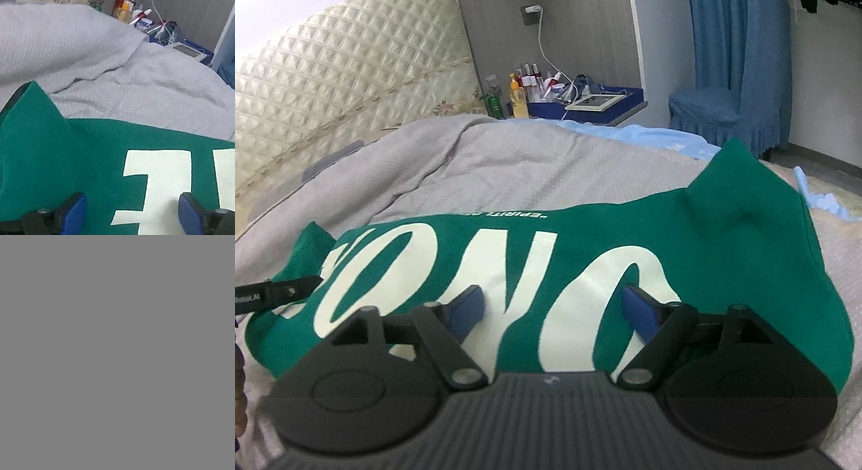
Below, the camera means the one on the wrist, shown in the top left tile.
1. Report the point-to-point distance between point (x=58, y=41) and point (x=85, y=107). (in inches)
4.0 inches
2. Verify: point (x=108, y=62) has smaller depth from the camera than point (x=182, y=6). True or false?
True
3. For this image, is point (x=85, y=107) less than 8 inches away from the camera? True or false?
False
